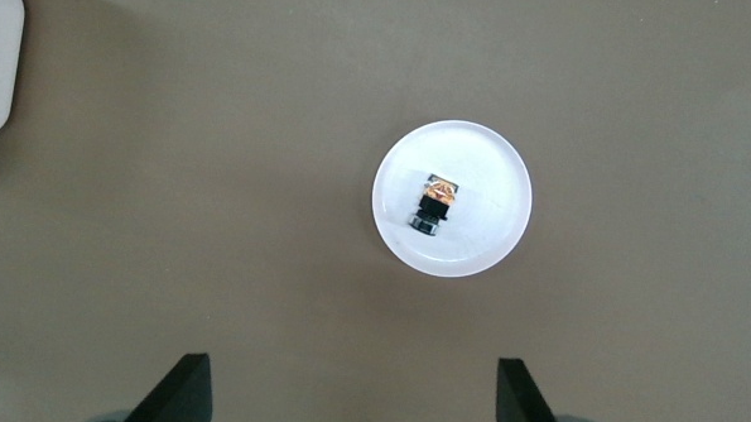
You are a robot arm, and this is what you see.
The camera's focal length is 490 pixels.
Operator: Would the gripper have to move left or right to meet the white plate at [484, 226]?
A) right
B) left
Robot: A
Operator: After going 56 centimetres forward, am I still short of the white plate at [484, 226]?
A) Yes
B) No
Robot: B
